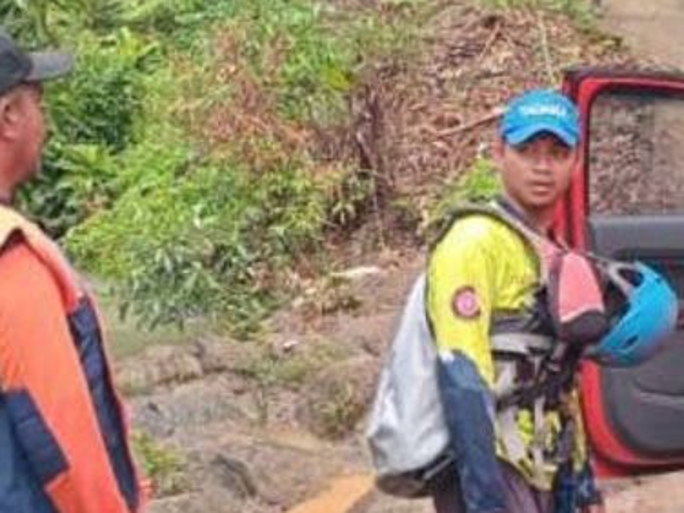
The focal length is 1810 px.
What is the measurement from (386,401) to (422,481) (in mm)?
190

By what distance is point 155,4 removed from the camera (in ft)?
50.7

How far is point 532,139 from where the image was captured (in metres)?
3.88

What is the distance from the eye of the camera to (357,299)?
35.1 ft

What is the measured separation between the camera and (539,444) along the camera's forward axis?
3.85 metres

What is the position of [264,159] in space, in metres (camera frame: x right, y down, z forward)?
(-0.49, -0.62, 11.66)

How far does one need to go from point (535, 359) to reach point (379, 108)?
8263mm

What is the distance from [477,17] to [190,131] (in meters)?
2.52

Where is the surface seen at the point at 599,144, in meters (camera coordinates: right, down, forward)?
(1.38, -0.60, 9.61)

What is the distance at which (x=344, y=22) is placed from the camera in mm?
13186

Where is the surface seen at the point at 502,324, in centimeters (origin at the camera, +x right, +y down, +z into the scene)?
(34, 14, 381)

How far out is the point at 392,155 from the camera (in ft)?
39.2

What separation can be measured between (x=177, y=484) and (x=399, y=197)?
4.55 m

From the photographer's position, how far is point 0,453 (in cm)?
336

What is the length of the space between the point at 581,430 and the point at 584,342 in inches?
10.8

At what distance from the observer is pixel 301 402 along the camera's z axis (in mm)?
8799

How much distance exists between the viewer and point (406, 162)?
1198 cm
